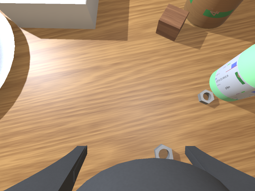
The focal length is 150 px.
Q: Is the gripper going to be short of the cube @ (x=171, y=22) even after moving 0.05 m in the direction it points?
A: yes
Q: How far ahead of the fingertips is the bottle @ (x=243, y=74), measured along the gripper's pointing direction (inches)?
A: 1.2 in
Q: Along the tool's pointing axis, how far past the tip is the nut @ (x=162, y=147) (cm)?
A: 5.5 cm
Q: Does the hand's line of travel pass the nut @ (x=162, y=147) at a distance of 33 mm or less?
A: no
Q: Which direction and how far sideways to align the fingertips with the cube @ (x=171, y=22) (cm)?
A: right: 5.3 cm
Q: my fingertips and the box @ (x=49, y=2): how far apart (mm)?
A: 200 mm
